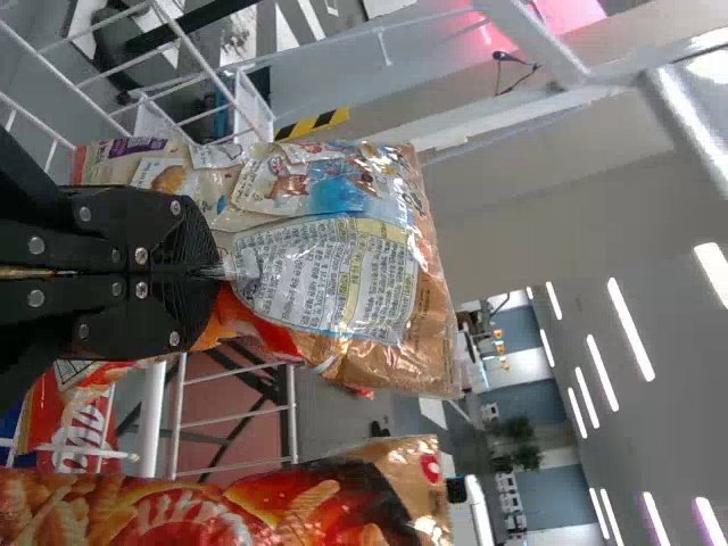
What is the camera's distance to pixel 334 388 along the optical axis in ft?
3.49

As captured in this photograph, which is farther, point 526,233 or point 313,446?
point 526,233

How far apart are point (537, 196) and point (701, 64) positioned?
136.4 centimetres

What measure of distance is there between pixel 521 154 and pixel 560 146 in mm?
135

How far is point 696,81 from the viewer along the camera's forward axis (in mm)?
253

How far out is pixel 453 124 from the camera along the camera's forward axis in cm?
29.3

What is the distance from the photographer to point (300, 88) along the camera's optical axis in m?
2.00

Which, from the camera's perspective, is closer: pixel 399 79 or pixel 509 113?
pixel 509 113

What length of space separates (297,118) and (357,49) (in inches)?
14.99

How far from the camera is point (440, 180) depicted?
64.15 inches

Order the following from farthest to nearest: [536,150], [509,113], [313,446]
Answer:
[536,150]
[313,446]
[509,113]

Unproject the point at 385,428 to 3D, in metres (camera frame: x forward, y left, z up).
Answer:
(1.354, -0.048, -0.479)

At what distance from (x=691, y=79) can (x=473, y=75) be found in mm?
1628

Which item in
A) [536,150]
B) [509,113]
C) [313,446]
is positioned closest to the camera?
[509,113]

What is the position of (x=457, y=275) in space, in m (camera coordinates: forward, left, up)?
(1.821, -0.359, -0.022)

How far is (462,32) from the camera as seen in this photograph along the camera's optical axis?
1.72 metres

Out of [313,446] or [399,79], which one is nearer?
[313,446]

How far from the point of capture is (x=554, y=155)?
156.6 cm

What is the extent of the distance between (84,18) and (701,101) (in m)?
2.02

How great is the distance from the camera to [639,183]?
1.53 meters

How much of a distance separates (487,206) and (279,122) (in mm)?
996

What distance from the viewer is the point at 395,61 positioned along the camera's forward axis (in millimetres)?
1826

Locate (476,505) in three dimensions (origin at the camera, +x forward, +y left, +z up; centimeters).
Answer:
(330.0, -79.2, -174.9)
